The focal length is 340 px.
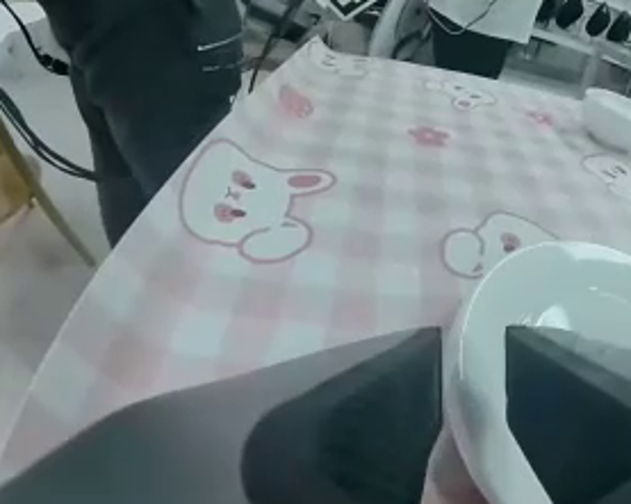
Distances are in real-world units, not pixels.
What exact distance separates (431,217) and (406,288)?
0.186 ft

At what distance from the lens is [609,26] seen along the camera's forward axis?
1449 millimetres

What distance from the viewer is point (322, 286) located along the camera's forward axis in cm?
17.0

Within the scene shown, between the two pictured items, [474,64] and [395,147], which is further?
[474,64]

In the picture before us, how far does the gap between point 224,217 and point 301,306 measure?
69mm

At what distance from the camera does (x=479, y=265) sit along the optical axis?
0.173 m

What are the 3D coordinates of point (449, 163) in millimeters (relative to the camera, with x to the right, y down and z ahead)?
(98, -66, 242)

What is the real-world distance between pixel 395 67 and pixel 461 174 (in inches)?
9.29

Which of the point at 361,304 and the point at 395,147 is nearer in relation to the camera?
the point at 361,304

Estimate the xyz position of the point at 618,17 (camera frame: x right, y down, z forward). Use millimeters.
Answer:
(2012, -1628, 1376)

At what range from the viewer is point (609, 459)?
5.8 centimetres

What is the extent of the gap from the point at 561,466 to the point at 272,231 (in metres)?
0.162

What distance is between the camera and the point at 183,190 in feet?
0.613

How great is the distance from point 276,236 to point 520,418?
0.140m

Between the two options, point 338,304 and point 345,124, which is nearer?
point 338,304

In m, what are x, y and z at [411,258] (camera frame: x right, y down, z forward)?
(0.049, 0.005, 0.180)

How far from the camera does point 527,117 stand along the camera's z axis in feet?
1.019

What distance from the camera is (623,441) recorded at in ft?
0.178

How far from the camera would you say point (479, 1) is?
0.795 metres

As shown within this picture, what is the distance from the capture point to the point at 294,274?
0.175 metres

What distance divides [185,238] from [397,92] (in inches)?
10.35

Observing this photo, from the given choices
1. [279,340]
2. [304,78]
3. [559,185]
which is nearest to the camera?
[279,340]

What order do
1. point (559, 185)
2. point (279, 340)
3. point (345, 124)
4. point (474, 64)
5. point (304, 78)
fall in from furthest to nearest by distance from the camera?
point (474, 64), point (304, 78), point (345, 124), point (559, 185), point (279, 340)
